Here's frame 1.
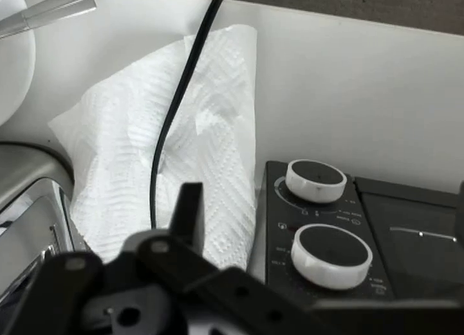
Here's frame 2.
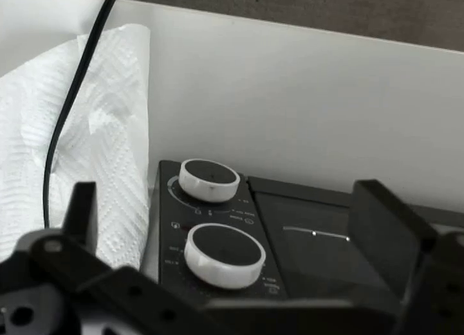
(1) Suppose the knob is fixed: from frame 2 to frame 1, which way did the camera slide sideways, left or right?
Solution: left
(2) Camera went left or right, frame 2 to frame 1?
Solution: left
